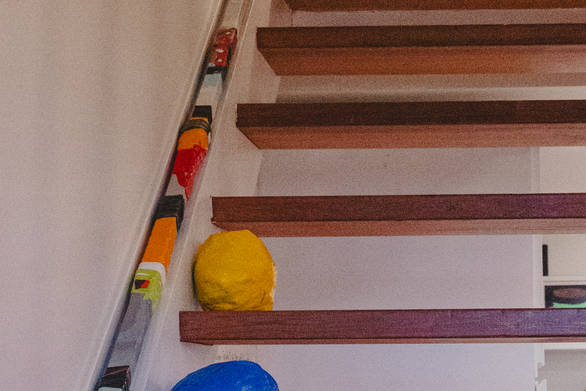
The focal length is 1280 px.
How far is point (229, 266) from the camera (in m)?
2.037
